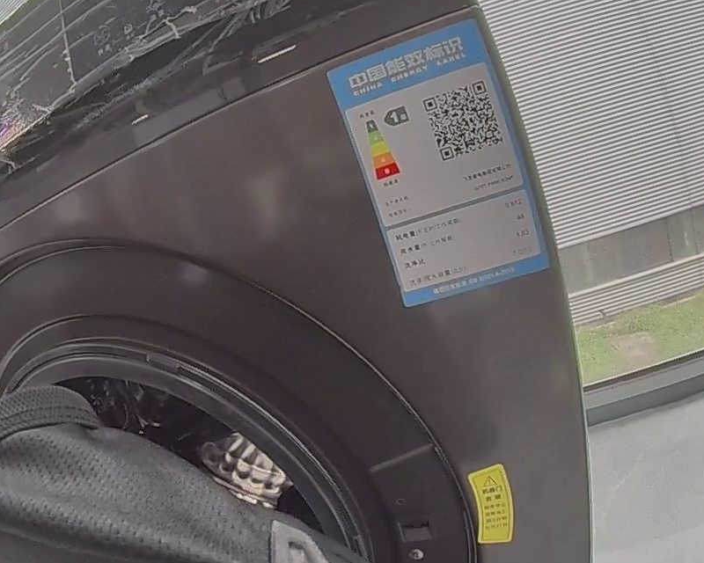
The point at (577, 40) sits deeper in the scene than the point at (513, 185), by 65.1 cm.
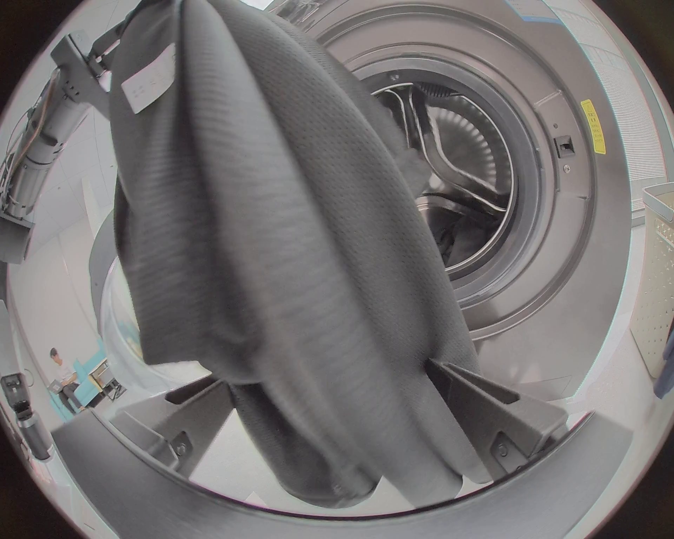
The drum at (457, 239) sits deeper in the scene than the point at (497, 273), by 13.6 cm.
